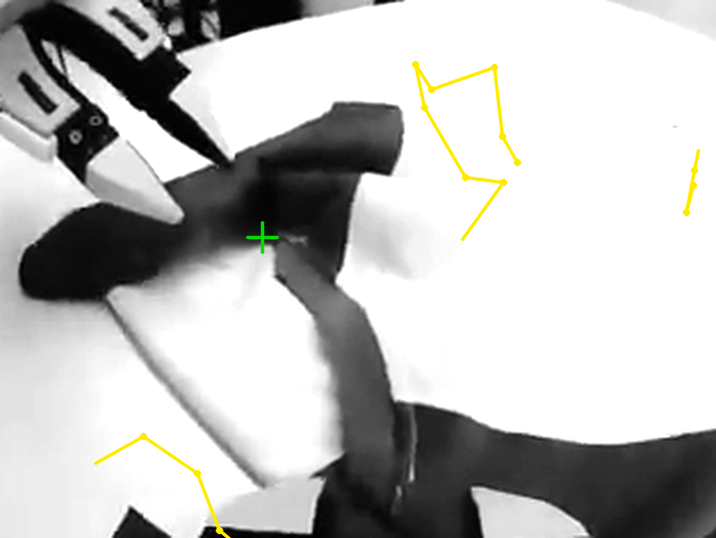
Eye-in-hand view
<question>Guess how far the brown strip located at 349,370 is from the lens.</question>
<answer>18.4 cm.</answer>
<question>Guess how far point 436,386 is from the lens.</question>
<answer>18.3 cm.</answer>
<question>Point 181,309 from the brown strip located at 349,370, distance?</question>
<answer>9.1 cm.</answer>
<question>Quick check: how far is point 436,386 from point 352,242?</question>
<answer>8.8 cm.</answer>
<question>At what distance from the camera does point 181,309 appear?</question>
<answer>21.9 cm.</answer>
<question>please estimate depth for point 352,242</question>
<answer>24.0 cm.</answer>
